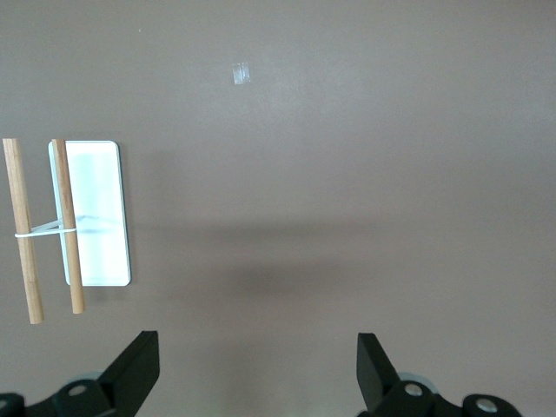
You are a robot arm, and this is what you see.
lateral and vertical fingertip move to the wooden stick near <12, 152>: left 12 inches, then up 4 inches
approach-axis distance from the gripper tips to the wooden stick near <12, 152>: 10 inches
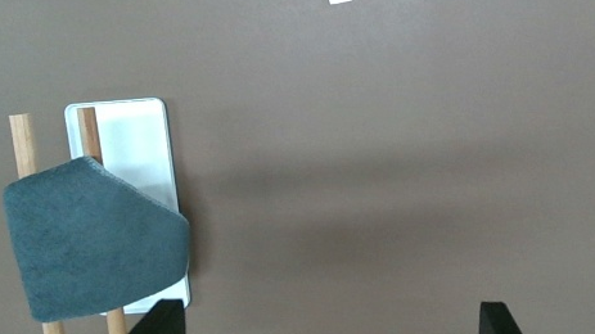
lateral and vertical fingertip move to the wooden stick near <21, 122>: left 11 inches, then up 2 inches
approach-axis distance from the gripper tips to the wooden stick near <21, 122>: 10 inches
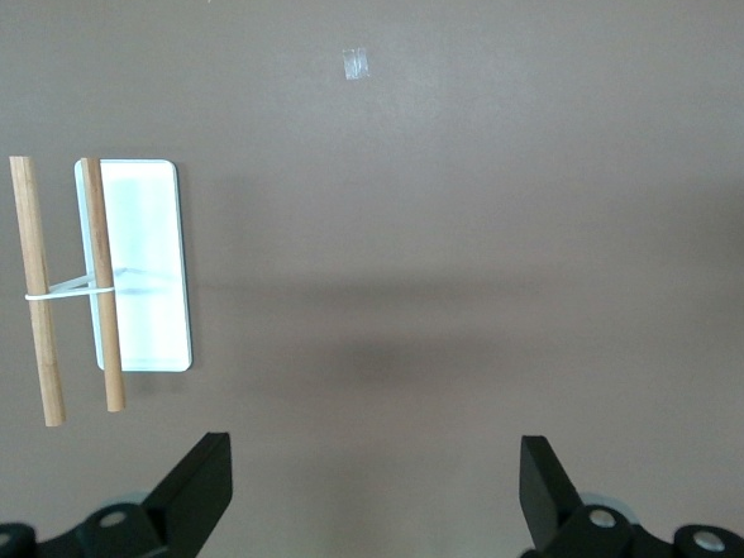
lateral and vertical fingertip move to the wooden stick near <23, 179>: left 12 inches, then up 4 inches
approach-axis distance from the gripper tips to the wooden stick near <23, 179>: 10 inches
